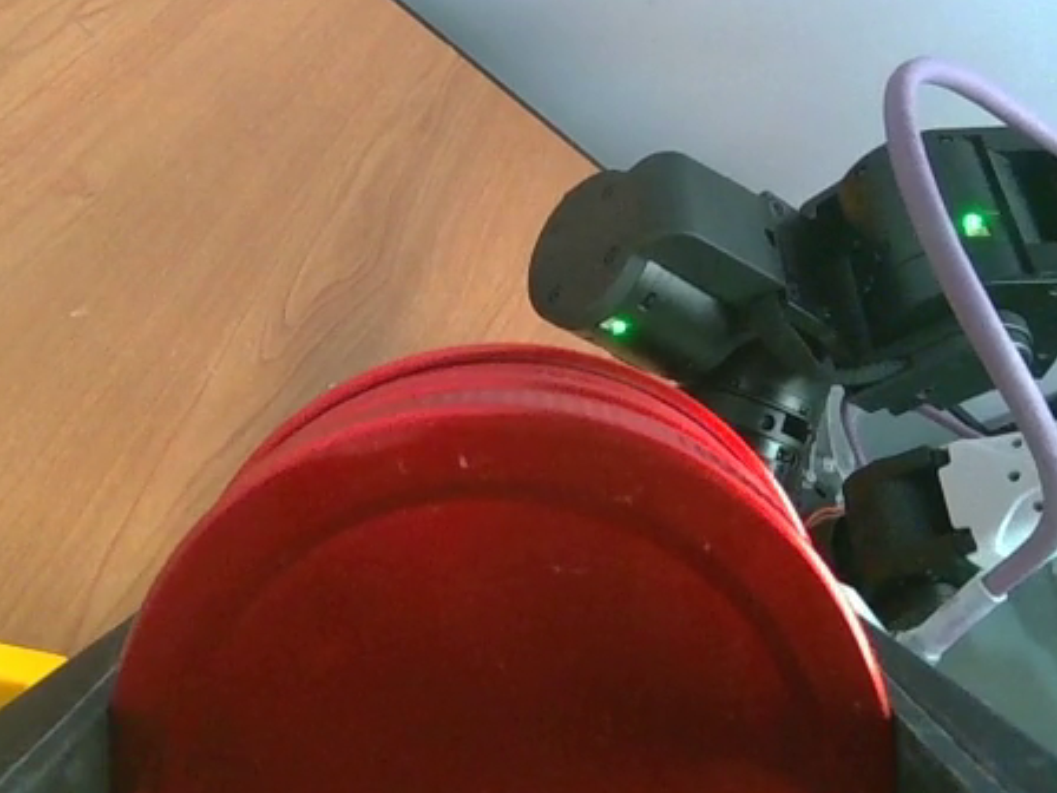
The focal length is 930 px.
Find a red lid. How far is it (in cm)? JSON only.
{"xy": [503, 628], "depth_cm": 6.9}
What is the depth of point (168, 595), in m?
0.072
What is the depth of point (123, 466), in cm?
40.6
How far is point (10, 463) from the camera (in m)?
0.380
